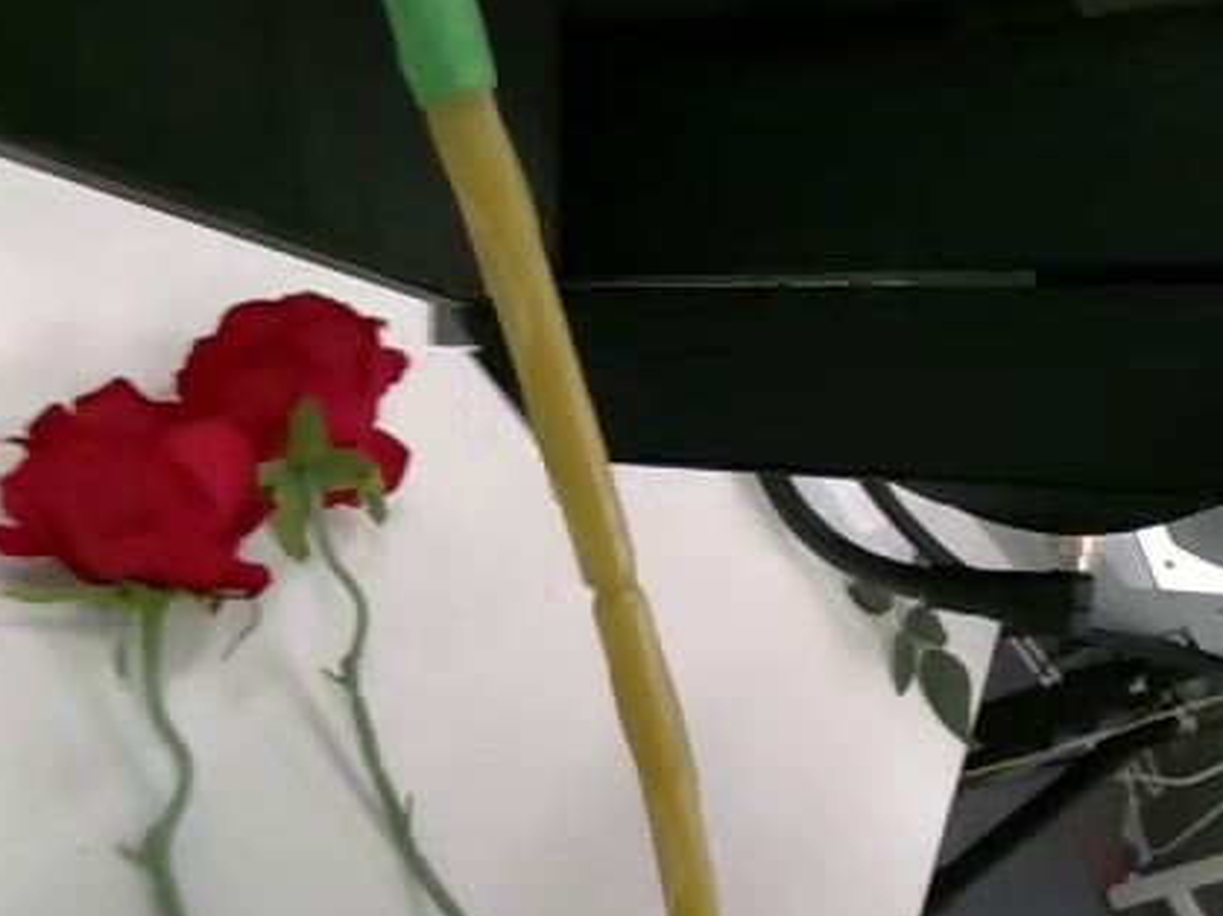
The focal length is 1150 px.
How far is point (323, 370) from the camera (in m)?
0.426
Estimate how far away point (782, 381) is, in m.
0.115
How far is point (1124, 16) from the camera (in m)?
0.094
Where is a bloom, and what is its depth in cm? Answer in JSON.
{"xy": [115, 481], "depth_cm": 34.7}
